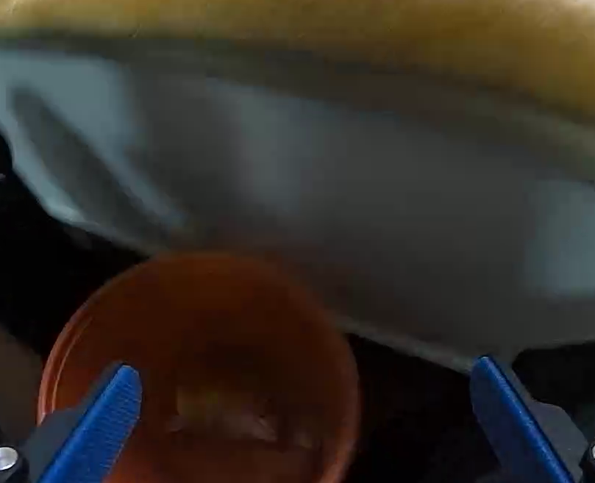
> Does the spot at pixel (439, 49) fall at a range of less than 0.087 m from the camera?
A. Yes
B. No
B.
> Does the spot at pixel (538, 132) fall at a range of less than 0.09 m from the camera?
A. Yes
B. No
B.
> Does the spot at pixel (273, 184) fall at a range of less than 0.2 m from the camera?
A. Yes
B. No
B.
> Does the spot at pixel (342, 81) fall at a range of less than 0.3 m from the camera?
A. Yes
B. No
A.
